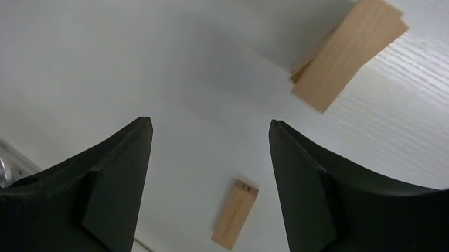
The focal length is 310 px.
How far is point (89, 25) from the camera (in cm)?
34.2
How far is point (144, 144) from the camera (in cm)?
13.3
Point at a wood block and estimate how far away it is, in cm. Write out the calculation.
Pixel: (231, 222)
Edges: (223, 209), (246, 220)
Span in the image = √((246 - 223)² + (220 - 209)²) = 25 px
Physical span ≈ 2.5 cm
Depth = focal length × physical span / span in the image = 310 × 2.5 / 25 = 31.0 cm
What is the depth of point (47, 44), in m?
0.366
